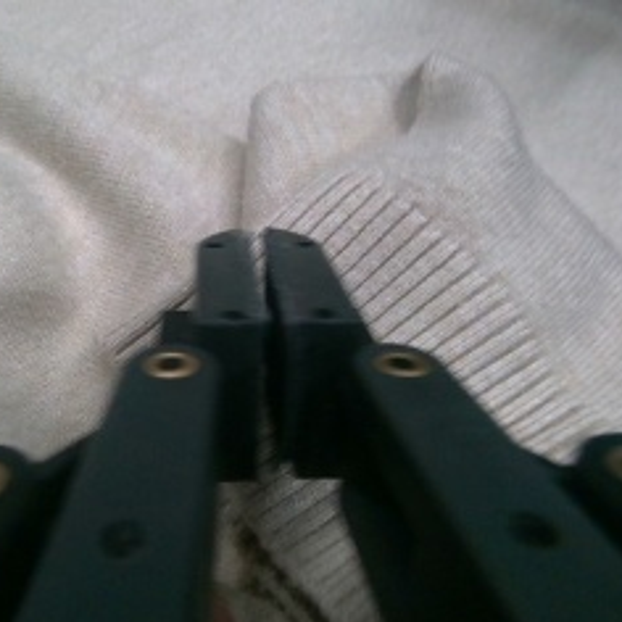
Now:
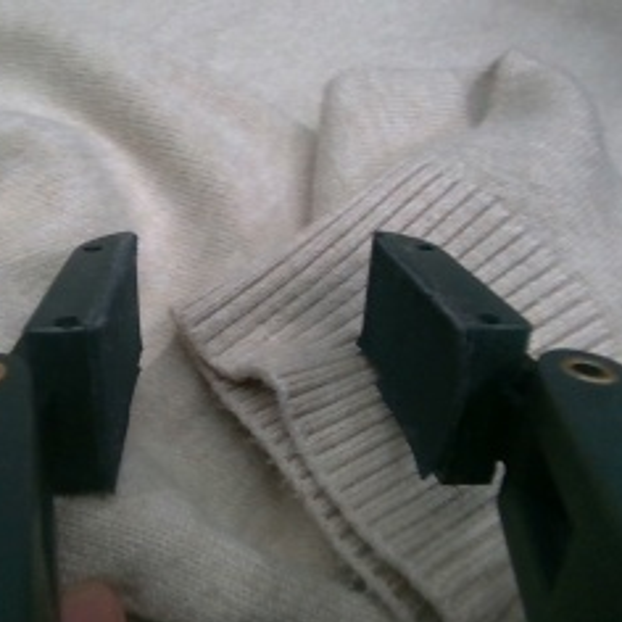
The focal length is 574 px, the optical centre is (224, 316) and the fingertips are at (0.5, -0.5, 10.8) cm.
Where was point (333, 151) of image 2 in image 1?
[259, 166]
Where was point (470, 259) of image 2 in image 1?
[390, 267]
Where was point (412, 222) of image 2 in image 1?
[332, 235]
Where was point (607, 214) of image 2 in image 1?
[526, 214]
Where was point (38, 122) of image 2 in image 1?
out of view
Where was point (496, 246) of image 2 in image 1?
[415, 252]
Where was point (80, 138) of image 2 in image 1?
[5, 165]
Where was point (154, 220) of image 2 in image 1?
[85, 244]
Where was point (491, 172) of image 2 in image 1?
[409, 179]
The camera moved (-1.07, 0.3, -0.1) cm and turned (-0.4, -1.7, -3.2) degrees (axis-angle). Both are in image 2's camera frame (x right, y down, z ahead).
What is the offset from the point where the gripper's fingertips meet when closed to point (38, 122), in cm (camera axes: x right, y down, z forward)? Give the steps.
Match in image 1: out of view, so can't triangulate
Estimated depth ≈ 12.7 cm
Right of the camera = (x - centre x) * depth / focal length = (38 - 224) * 12.7 / 574 = -4.1 cm
Down from the camera = (y - centre y) * depth / focal length = (122 - 316) * 12.7 / 574 = -4.3 cm
From the fingertips = (right, down, depth) - fingertips = (-4.1, -4.3, 12.7) - (0.5, -0.5, 10.8) = (-4.6, -3.8, 1.9) cm
Is that point where the fingertips would close? no
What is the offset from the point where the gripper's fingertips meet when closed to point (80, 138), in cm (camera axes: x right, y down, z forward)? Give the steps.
Match in image 1: (5, 165)
Lens distortion: small
Without the rotation = (5, 165) rotated by (0.4, 1.7, 3.2) degrees = (33, 151)
Disparity in x = 33 - 80 = -47 px
Pixels from centre = 33 - 224 = -191 px
Depth = (focal length * move right - pixels from centre * move ahead) / disparity = (574 * (-1.07) - (-191) * (-0.1)) / (-47) = (-614.18 - 19.1) / (-47) = -633.28 / (-47) = 13.5 cm
Right of the camera = (x - centre x) * depth / focal length = (80 - 224) * 13.5 / 574 = -3.4 cm
Down from the camera = (y - centre y) * depth / focal length = (138 - 316) * 13.5 / 574 = -4.2 cm
From the fingertips = (right, down, depth) - fingertips = (-3.4, -4.2, 13.5) - (0.5, -0.5, 10.8) = (-3.9, -3.7, 2.7) cm
Is that point where the fingertips would close? no
